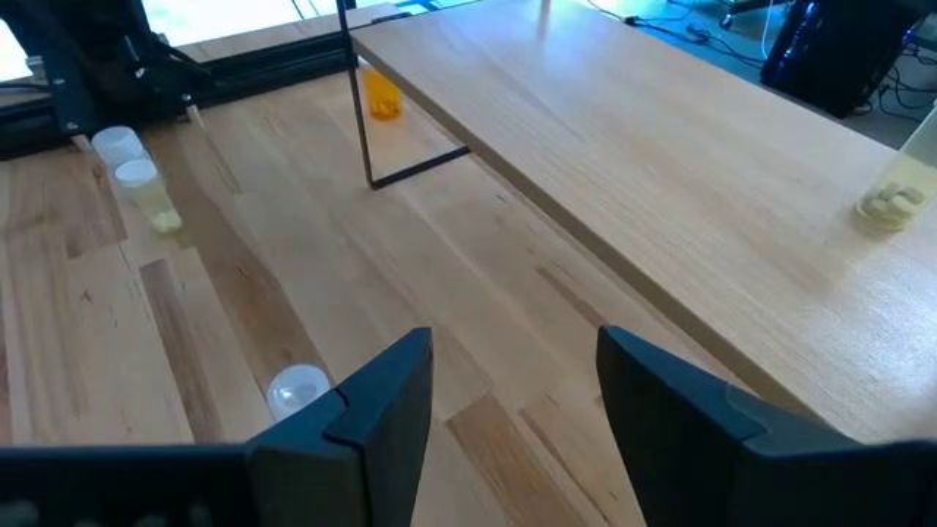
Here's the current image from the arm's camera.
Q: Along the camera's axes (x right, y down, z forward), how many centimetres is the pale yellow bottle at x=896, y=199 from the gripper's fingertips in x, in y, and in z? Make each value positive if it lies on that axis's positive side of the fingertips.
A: (18.4, -4.9, 10.9)
